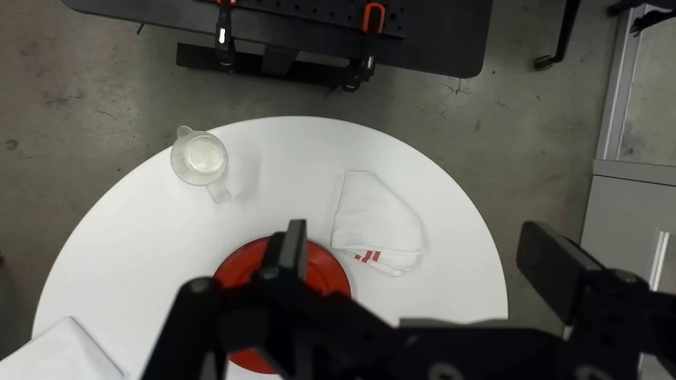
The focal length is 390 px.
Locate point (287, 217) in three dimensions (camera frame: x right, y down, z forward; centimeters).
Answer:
(-9.2, 4.9, 71.1)

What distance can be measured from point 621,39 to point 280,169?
176.8 cm

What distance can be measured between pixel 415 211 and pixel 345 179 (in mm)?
156

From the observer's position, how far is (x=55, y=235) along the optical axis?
133.0 centimetres

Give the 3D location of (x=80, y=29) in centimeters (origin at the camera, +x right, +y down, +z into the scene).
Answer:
(-84.0, -53.0, 127.0)

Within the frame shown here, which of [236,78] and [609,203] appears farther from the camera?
[609,203]

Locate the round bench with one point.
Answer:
(296, 150)

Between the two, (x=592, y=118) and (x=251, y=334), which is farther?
(x=592, y=118)

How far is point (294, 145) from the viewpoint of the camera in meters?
0.696

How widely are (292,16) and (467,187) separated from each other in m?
1.299

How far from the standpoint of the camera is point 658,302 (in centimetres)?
11.4

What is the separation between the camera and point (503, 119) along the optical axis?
1663 mm

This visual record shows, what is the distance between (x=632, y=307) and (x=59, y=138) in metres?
1.576

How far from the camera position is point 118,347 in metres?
0.683

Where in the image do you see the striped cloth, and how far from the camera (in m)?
[377,216], 0.745 m

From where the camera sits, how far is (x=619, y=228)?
63.80 inches

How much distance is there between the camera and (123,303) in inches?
26.58

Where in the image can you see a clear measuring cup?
[199, 159]

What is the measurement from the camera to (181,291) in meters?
0.105

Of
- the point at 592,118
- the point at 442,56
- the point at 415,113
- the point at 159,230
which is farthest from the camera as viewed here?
the point at 592,118
